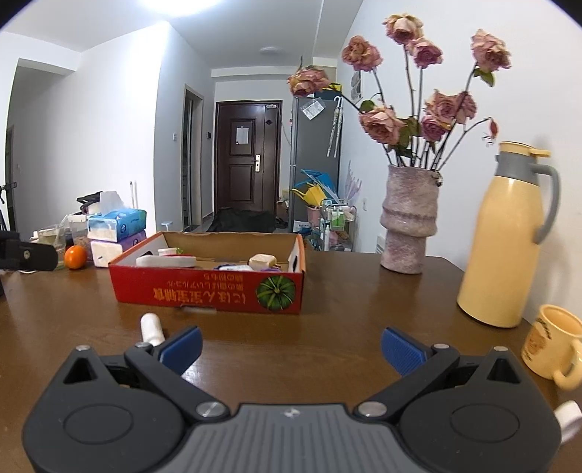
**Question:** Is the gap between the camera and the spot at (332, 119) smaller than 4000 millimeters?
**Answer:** Yes

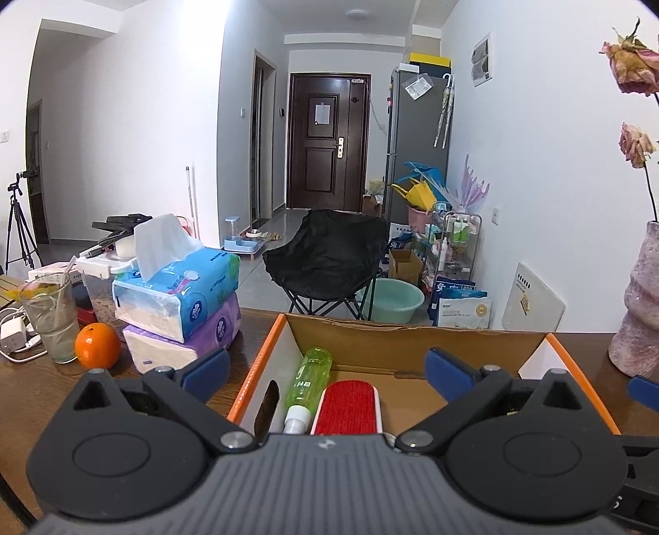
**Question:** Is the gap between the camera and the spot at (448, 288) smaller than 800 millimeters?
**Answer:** No

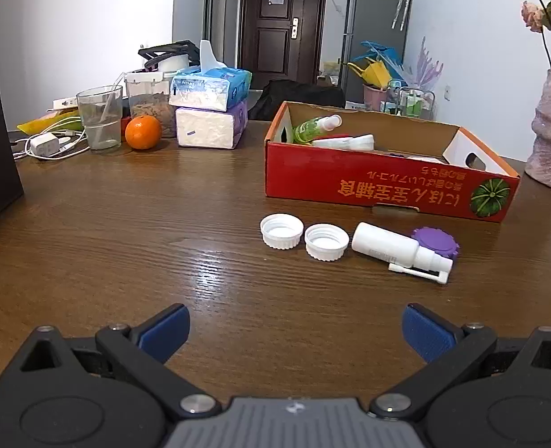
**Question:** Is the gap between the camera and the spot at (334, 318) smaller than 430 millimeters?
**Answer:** Yes

